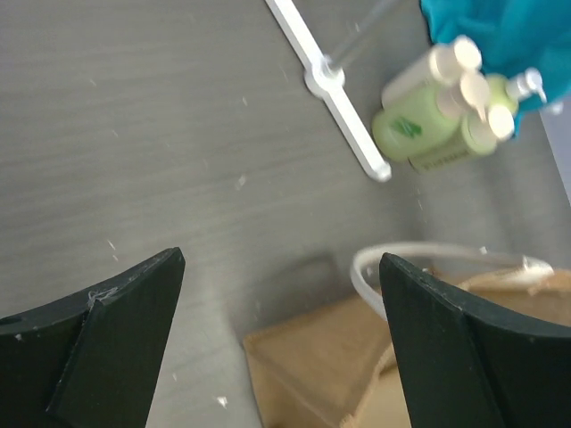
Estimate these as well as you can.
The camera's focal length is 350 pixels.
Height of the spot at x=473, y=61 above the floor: 15.5cm
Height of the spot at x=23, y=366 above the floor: 40.3cm
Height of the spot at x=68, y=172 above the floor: 0.0cm
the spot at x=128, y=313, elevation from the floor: 36.8cm
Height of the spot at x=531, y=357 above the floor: 43.4cm
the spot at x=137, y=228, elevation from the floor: 0.0cm
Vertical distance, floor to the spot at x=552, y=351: 43.8cm
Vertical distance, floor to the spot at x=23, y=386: 40.2cm
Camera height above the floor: 47.9cm
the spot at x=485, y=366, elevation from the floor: 42.0cm
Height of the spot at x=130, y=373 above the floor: 36.4cm
